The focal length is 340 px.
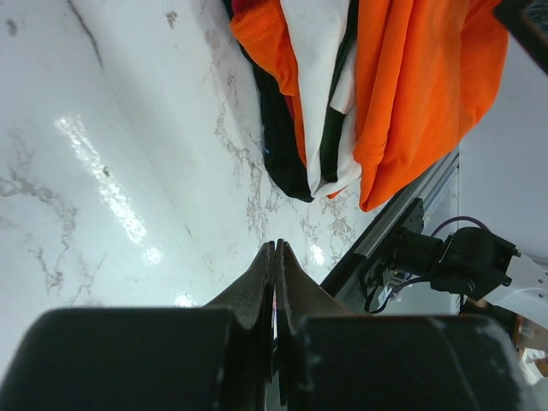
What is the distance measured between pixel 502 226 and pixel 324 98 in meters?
0.692

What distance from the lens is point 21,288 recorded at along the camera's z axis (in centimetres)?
17.7

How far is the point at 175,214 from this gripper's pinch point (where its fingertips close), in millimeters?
113

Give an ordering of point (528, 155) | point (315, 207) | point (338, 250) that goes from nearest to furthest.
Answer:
point (315, 207)
point (338, 250)
point (528, 155)

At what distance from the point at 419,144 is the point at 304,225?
5.67 inches

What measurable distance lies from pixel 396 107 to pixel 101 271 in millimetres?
212

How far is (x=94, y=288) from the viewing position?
0.205 m

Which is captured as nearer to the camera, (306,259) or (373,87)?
(373,87)

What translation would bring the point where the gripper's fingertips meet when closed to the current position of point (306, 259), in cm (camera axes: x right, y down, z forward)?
(3.2, 3.9, 21.8)

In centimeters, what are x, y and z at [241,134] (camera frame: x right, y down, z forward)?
(-2.9, -5.7, 26.7)

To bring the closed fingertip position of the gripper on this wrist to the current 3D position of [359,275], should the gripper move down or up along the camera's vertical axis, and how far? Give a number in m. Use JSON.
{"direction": "down", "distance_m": 0.074}

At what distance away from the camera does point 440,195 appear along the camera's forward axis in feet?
2.149

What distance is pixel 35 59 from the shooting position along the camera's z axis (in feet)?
0.533

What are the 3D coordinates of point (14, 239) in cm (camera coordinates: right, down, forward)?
(-13.6, 1.7, 17.0)

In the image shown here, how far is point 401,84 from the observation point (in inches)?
8.07

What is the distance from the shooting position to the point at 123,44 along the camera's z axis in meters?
0.190

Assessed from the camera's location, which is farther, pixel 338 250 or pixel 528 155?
pixel 528 155

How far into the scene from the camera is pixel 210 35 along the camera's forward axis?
0.229m

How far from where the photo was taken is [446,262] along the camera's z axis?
435 millimetres

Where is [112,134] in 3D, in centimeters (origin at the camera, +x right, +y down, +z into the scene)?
(-9.7, -4.3, 19.5)

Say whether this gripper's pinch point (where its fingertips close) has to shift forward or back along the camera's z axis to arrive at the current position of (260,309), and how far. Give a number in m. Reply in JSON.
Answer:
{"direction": "back", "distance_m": 0.073}

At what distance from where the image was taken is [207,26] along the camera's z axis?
0.226m

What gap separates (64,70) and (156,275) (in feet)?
0.448

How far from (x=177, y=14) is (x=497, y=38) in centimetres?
26.1

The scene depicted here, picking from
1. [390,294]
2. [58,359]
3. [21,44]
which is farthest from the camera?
[390,294]

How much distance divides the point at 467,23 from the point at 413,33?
0.423ft

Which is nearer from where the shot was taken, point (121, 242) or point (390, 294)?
point (121, 242)
